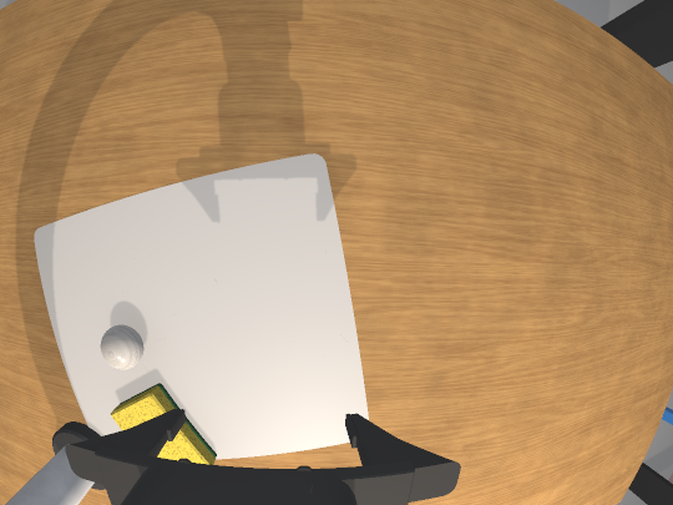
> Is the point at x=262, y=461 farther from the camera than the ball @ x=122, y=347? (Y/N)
Y
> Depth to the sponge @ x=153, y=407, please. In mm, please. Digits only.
227
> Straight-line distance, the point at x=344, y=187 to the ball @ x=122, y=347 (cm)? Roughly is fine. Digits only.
23
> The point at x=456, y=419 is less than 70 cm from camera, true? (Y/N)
Y
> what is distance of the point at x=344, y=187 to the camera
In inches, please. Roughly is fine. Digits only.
10
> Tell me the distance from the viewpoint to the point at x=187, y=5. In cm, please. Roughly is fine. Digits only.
23
